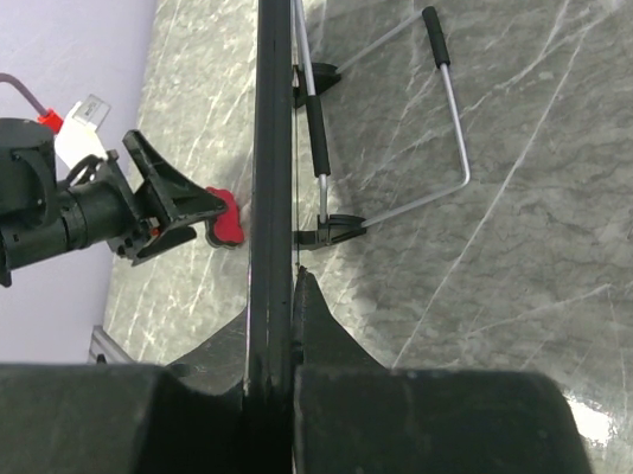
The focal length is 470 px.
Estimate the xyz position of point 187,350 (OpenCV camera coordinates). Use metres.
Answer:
(-0.164, 0.144, 0.593)

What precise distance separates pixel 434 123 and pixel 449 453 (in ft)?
1.128

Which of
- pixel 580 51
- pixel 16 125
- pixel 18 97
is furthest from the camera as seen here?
pixel 18 97

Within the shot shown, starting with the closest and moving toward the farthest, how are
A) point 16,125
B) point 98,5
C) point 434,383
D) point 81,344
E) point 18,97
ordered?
point 434,383
point 16,125
point 18,97
point 98,5
point 81,344

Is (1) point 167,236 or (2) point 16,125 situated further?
(1) point 167,236

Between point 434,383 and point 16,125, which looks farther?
point 16,125

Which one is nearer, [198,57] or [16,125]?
[16,125]

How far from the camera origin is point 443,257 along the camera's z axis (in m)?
0.334

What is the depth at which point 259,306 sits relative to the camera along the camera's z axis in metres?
0.085

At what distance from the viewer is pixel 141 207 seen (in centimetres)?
42.8

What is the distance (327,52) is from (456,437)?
458 mm

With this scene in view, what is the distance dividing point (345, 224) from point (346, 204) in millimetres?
25

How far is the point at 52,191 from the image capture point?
35.9cm

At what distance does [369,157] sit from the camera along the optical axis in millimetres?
395

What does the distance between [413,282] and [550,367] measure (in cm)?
10.9

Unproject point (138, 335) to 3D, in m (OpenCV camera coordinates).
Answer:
(-0.273, 0.151, 0.709)

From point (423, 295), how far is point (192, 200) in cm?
24.5

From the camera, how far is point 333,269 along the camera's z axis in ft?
1.355

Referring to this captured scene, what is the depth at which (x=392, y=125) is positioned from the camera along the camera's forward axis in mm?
379

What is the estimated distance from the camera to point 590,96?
0.271m

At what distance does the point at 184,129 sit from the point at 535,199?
1.680 feet

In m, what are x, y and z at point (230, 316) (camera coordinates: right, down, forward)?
(-0.097, 0.090, 0.527)

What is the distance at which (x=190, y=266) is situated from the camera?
0.610m
